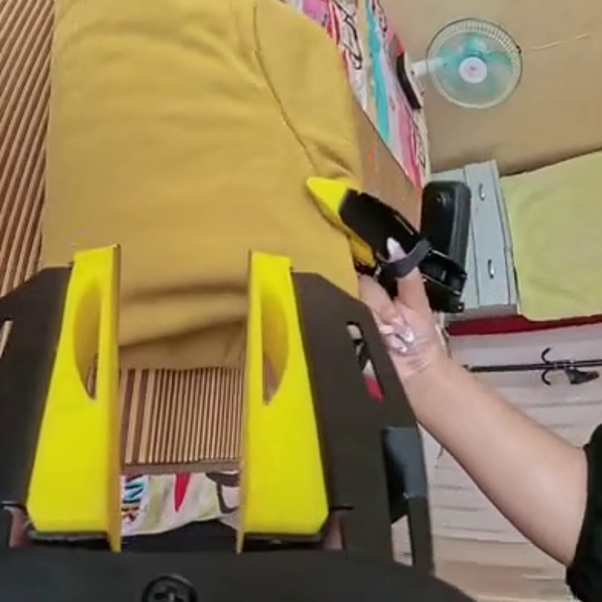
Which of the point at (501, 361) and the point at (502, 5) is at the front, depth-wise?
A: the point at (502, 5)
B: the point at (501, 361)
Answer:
A
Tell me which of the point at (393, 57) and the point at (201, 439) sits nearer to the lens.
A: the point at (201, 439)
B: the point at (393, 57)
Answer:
A
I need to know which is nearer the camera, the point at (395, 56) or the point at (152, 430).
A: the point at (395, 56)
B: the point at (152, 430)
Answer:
B
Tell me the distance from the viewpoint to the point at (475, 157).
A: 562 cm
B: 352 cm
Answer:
B
